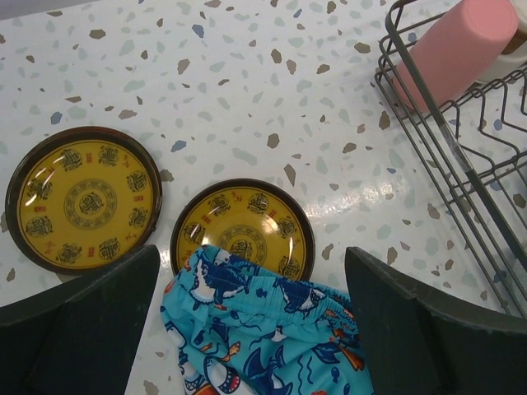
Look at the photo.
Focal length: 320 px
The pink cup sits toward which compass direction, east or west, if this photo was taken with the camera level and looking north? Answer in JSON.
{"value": "east"}
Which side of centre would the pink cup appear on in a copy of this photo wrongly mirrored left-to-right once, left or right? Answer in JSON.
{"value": "left"}
